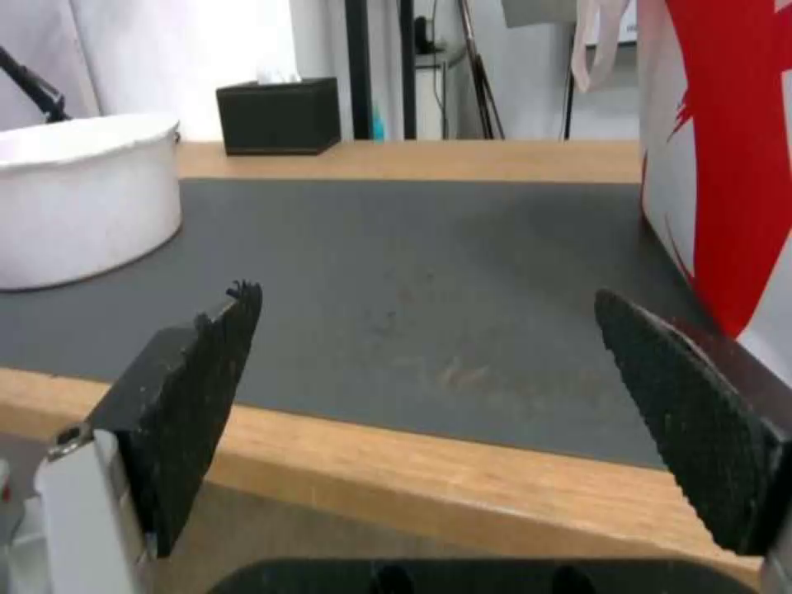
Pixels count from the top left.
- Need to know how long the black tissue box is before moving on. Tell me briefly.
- Approximately 22.5 centimeters.
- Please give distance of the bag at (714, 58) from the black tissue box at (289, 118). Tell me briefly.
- About 66.1 centimeters, straight-line.
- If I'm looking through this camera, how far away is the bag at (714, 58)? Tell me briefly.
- Around 21.5 centimeters.
